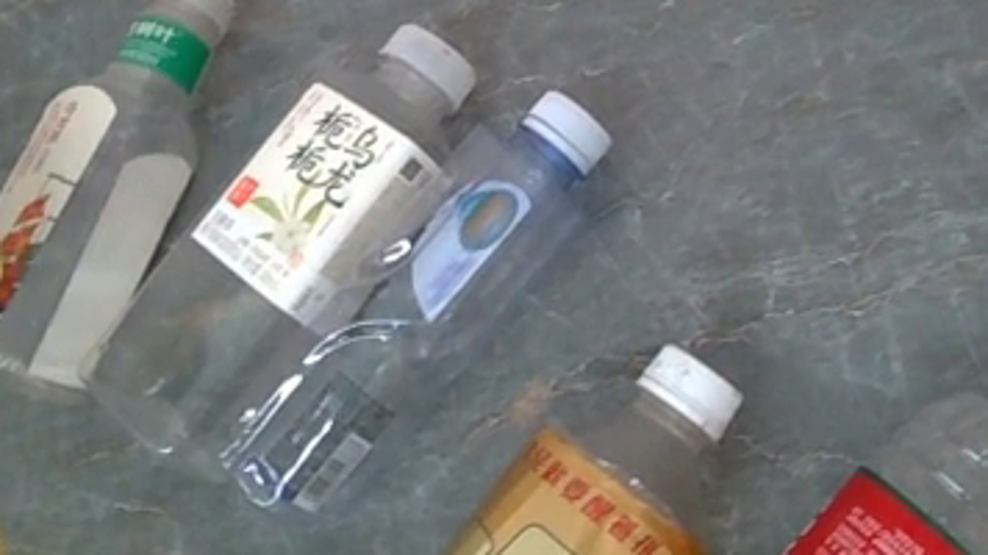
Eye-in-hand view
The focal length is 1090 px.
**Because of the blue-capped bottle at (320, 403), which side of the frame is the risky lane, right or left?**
Left

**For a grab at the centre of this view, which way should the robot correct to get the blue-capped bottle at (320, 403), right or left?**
Left

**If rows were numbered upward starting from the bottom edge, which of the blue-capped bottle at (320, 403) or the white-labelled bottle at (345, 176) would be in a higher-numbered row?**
The white-labelled bottle

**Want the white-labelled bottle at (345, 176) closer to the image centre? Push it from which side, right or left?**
Left

